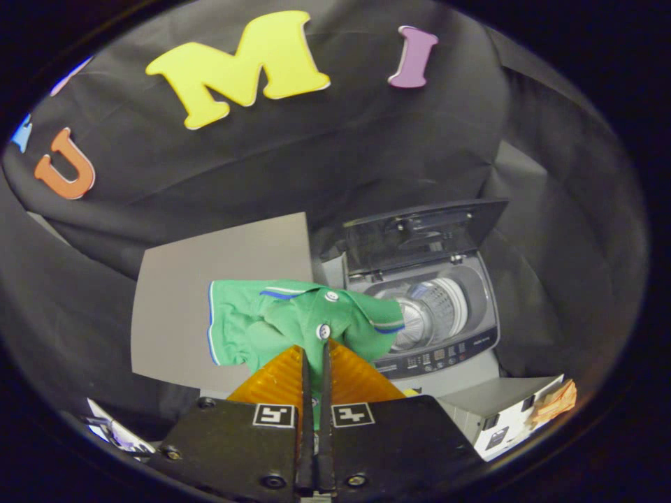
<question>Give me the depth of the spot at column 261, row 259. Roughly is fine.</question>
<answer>About 0.34 m.</answer>
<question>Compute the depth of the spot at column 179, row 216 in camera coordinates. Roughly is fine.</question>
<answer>About 0.65 m.</answer>
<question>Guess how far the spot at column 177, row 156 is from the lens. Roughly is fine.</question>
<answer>About 0.43 m.</answer>
